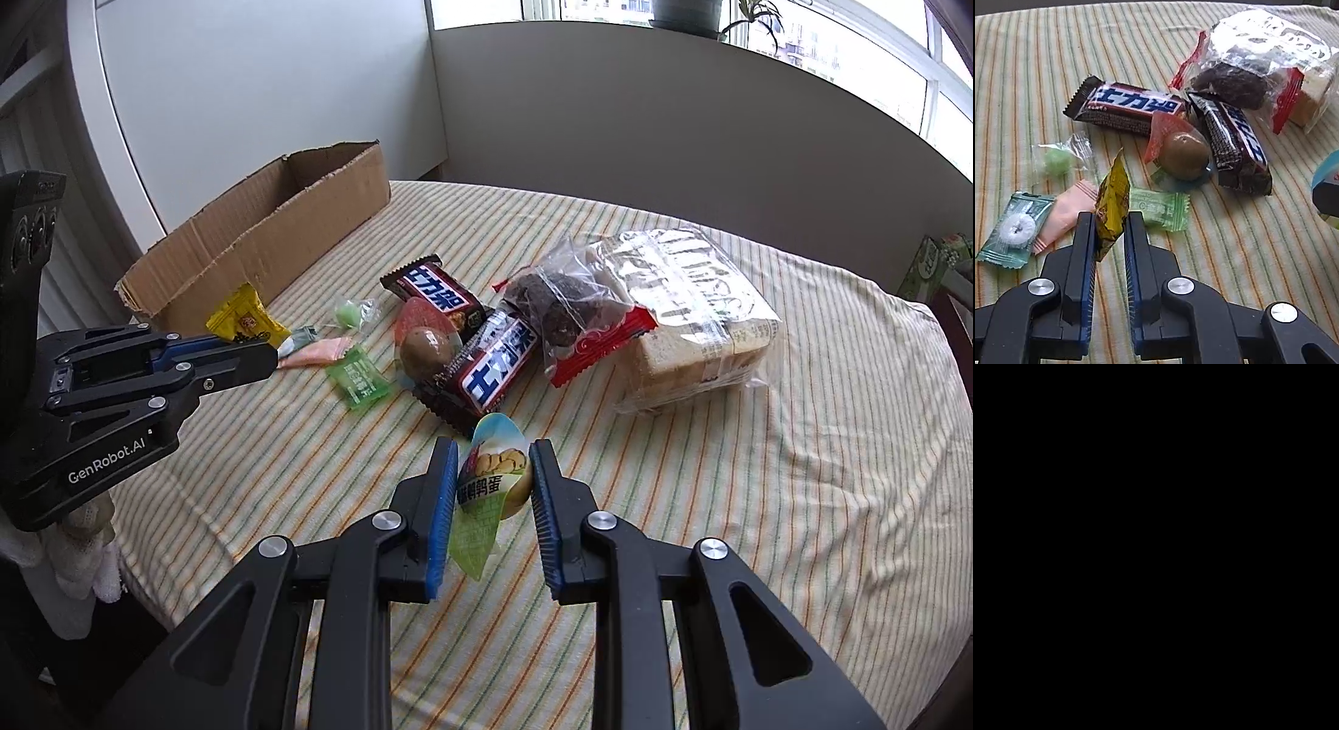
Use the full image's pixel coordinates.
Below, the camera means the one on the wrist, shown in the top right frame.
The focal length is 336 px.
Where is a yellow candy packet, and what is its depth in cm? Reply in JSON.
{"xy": [1112, 204], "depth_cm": 11.4}
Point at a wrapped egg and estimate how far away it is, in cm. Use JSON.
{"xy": [1185, 150], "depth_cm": 17.8}
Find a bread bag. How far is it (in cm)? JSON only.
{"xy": [1274, 57], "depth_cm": 22.4}
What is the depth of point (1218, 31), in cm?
25.5
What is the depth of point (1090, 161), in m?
0.19
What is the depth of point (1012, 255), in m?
0.14
